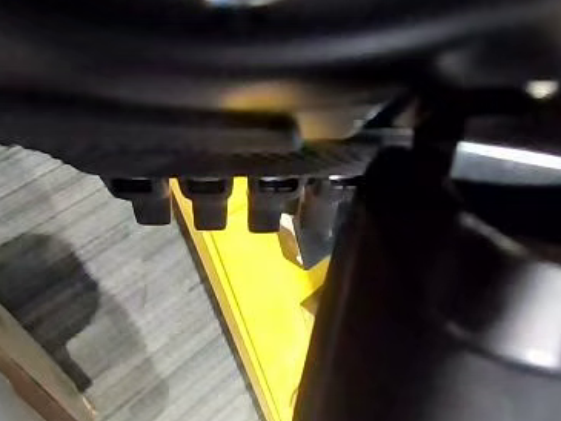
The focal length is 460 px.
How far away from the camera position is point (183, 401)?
94.8 centimetres

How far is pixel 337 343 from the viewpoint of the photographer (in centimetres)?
6.3

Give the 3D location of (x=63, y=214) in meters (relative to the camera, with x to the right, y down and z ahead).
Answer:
(-0.315, 0.006, 0.649)

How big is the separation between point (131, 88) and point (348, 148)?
33 millimetres

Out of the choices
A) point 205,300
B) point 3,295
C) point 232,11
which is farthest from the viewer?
point 205,300

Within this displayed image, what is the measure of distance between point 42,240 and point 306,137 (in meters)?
0.679

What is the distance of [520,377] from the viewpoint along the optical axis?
1.86 inches

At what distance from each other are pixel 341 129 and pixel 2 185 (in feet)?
2.111

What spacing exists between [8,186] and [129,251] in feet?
0.691

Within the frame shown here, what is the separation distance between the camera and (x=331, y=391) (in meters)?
0.064

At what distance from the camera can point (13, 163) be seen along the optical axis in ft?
1.919

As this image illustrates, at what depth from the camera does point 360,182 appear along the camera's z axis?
6.6 cm

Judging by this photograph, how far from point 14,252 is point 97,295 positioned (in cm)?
15.3

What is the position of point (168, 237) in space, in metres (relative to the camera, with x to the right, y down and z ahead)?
(-0.192, 0.048, 0.776)

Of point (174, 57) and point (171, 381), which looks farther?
point (171, 381)

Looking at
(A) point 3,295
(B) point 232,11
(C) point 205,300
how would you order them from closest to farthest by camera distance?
(B) point 232,11 → (A) point 3,295 → (C) point 205,300

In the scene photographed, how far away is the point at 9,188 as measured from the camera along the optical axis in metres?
0.592

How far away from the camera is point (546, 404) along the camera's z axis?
48 millimetres

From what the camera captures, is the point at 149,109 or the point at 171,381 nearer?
the point at 149,109

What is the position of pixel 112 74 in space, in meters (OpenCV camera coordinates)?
(-0.017, -0.014, 0.048)

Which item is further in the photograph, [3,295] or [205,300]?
[205,300]

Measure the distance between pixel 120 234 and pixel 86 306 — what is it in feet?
0.445

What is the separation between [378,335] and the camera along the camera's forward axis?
5.7cm
